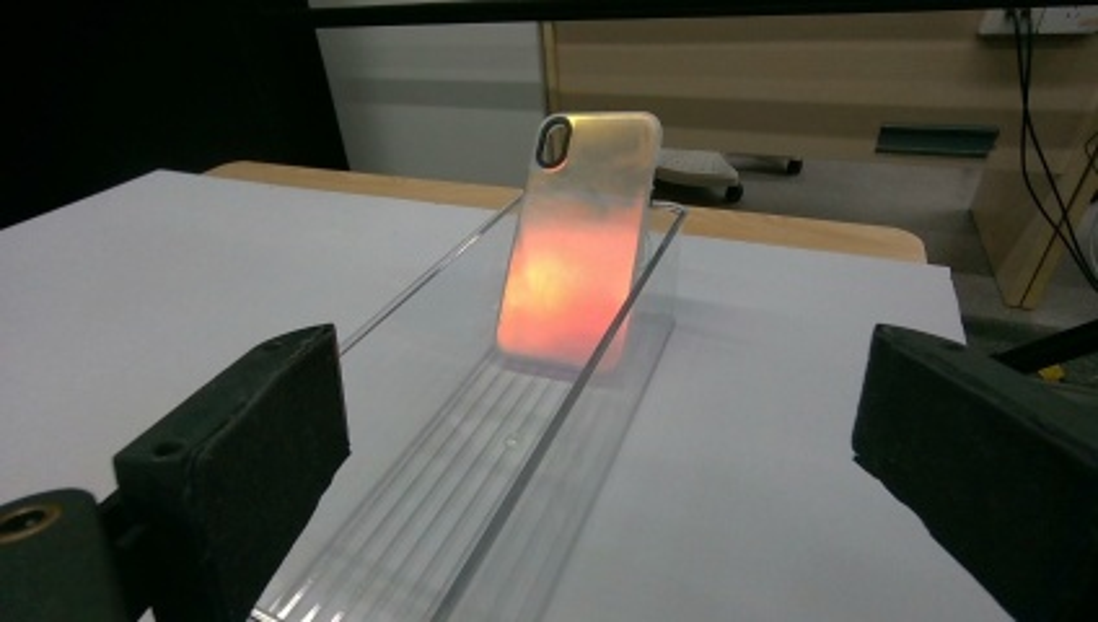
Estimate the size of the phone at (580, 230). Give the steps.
Actual size: about 14.3 cm
Opposite edges: (554, 364), (604, 113)
Size in pixels = sqrt((604 - 554)^2 + (364 - 113)^2) = 256 px
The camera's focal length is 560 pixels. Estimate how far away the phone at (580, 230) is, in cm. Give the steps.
Distance = focal length * actual size / size in pixels = 560 * 14.3 / 256 = 31.3 cm
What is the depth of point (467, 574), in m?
0.136
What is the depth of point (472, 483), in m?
0.248
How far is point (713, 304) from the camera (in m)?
0.348
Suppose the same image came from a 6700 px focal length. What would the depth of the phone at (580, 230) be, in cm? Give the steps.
Distance = focal length * actual size / size in pixels = 6700 * 14.3 / 256 = 374.3 cm
